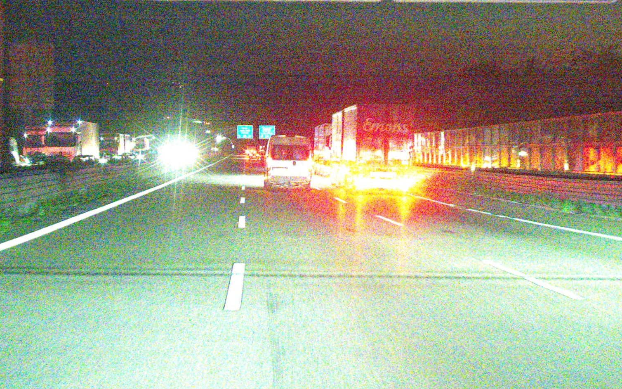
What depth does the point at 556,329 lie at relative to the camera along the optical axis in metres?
12.3

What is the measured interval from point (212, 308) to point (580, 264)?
8152 mm

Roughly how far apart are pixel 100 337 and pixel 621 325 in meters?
4.68

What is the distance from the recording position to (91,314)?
1320 centimetres

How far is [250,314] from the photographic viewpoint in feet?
43.5

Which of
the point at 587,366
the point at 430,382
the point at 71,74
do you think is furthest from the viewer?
the point at 71,74

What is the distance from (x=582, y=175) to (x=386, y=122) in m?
13.9

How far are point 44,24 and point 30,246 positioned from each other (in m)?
20.8

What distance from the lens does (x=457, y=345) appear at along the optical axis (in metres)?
11.3

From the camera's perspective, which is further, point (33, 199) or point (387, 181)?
point (387, 181)

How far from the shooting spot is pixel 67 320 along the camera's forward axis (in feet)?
41.8

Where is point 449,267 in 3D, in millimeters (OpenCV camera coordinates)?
(1879, 987, 19200)

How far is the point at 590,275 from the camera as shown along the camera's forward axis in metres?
18.3

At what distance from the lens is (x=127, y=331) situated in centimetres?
1189

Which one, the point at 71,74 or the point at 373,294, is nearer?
the point at 373,294

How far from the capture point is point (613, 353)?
10.9m

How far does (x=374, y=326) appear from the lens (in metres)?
12.3

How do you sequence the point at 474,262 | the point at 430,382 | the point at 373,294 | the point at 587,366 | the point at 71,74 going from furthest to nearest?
the point at 71,74 → the point at 474,262 → the point at 373,294 → the point at 587,366 → the point at 430,382

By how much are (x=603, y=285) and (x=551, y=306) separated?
276 cm

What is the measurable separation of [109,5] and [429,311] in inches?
932

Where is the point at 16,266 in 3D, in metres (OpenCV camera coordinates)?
(-3.85, 0.93, 18.50)

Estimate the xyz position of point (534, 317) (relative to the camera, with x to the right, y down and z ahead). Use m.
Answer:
(2.08, 1.14, 13.17)
